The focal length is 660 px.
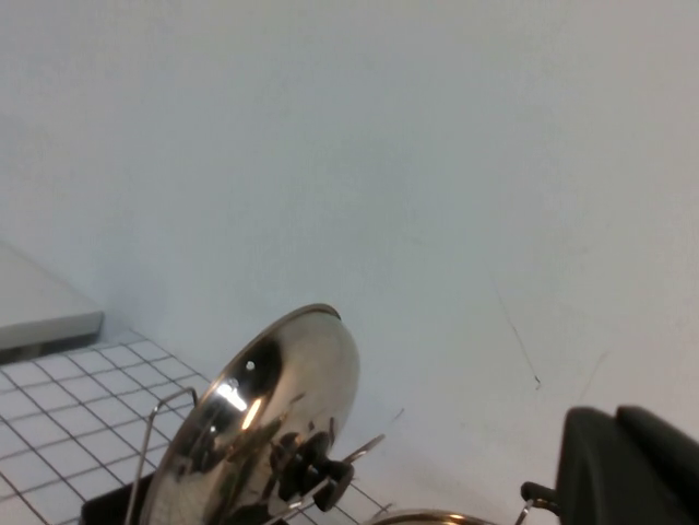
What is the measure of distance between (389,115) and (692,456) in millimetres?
588

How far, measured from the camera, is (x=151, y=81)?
81.5 centimetres

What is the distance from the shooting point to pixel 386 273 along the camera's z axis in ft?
2.216

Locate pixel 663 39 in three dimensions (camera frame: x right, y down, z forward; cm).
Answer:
(24.4, -18.3, 51.7)

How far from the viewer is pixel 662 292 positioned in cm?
54.1

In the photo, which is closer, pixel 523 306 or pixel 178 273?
pixel 523 306

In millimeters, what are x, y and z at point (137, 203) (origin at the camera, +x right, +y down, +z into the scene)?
(-270, -94, 853)

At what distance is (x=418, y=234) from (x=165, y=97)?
37.1 centimetres

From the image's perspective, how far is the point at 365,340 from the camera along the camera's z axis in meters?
0.695

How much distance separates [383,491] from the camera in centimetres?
69.9

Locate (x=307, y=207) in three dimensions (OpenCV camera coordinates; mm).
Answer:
(-44, -75, 715)

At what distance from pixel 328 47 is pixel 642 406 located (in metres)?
0.451

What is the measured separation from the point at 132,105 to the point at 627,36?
1.901 ft

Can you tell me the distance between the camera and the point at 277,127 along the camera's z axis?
2.375 ft

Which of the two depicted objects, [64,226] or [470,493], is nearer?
[470,493]

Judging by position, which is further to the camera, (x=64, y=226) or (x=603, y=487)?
(x=64, y=226)

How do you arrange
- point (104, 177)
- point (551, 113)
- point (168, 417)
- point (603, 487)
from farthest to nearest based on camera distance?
1. point (104, 177)
2. point (168, 417)
3. point (551, 113)
4. point (603, 487)

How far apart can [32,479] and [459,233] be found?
0.432 metres

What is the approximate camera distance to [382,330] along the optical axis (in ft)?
2.243

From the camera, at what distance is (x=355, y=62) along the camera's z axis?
666 mm

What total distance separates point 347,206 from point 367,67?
13.9 centimetres

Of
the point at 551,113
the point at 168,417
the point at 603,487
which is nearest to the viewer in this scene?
the point at 603,487

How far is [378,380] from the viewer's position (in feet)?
2.271
